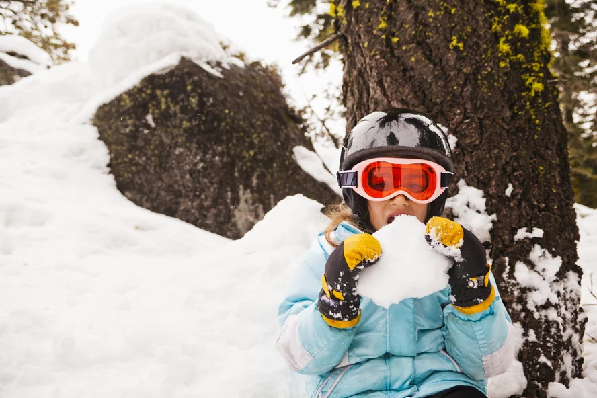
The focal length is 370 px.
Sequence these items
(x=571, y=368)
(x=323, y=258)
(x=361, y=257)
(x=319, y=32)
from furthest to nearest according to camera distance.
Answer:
(x=319, y=32) > (x=571, y=368) > (x=323, y=258) > (x=361, y=257)

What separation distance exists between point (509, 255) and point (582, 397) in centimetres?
97

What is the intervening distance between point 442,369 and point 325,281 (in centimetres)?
76

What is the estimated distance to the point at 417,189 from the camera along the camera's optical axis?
202 centimetres

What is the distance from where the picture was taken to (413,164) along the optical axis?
2.04 metres

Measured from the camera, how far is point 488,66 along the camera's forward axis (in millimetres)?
2590

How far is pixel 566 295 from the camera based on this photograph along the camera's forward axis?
99.3 inches

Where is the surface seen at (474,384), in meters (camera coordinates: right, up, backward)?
(0.88, -0.92, -1.85)

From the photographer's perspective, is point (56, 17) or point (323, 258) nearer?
point (323, 258)

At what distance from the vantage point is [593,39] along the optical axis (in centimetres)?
938

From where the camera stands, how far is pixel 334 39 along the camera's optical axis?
3.21m

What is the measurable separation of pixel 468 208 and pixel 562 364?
46.4 inches

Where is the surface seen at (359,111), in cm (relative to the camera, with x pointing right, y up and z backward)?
(50, 72, -306)

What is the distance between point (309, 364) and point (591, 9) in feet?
40.2

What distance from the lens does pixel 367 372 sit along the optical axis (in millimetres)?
1808

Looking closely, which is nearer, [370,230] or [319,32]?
[370,230]

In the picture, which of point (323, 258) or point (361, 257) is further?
point (323, 258)

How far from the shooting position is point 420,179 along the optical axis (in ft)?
6.65

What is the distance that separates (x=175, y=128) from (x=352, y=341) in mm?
5265

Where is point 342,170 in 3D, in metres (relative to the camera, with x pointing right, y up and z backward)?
(0.27, 0.17, -2.24)

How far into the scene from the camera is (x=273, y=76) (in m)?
7.58

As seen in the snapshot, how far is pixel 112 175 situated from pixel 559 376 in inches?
255

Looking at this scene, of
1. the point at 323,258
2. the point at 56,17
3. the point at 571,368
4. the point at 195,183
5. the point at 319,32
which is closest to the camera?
the point at 323,258
